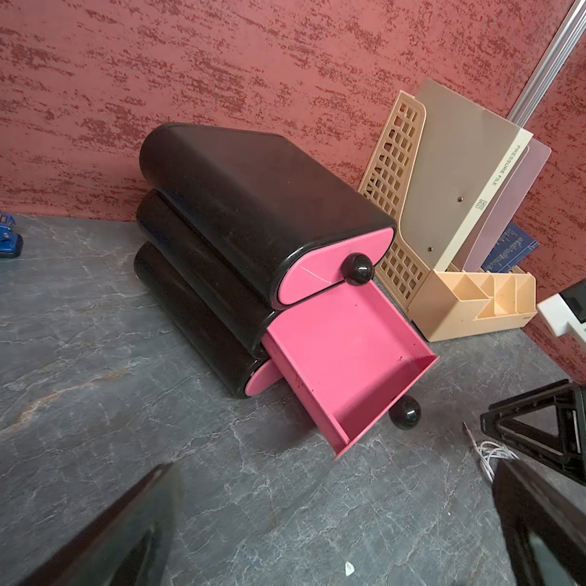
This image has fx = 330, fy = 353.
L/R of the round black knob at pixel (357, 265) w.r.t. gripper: right
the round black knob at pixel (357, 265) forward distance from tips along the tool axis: 9 in
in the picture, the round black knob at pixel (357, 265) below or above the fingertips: above
